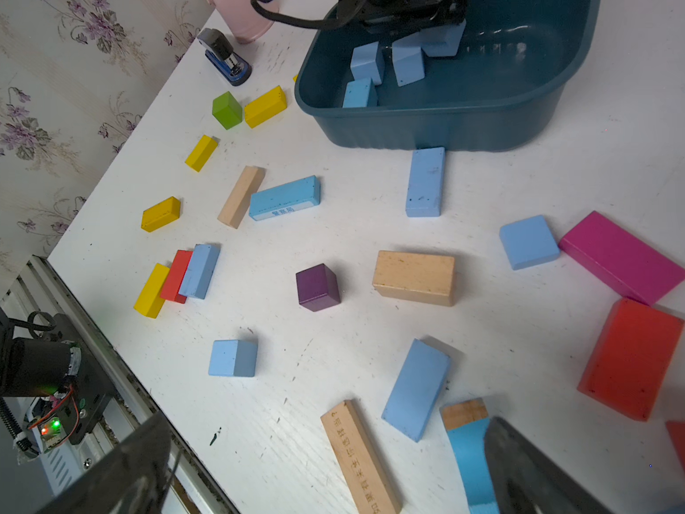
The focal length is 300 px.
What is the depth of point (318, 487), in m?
0.234
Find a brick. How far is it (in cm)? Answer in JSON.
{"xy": [617, 257], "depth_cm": 19.4}
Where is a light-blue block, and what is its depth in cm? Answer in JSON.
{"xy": [419, 384], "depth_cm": 21.6}
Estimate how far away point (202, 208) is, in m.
0.412
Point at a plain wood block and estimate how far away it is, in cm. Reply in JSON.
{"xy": [378, 506], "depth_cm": 20.2}
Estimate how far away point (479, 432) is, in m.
0.188
